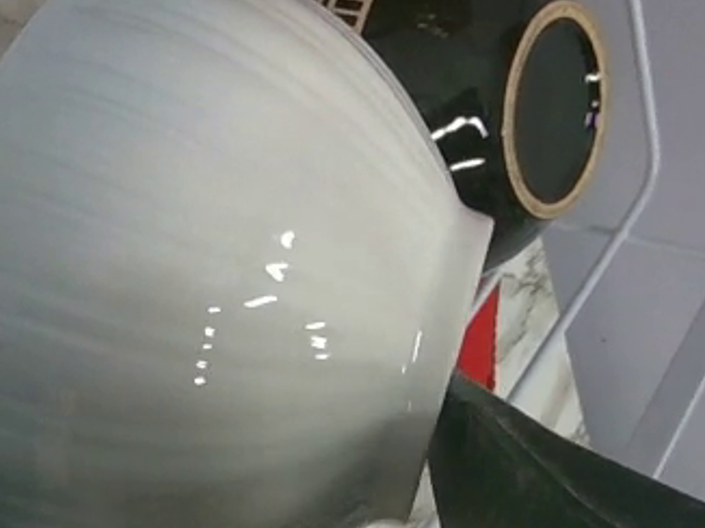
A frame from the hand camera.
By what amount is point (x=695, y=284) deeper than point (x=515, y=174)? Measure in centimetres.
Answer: roughly 20.2 centimetres
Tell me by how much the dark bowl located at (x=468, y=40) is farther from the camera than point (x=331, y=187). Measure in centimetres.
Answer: roughly 8.6 centimetres
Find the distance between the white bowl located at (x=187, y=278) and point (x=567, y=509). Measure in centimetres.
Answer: roughly 4.9 centimetres
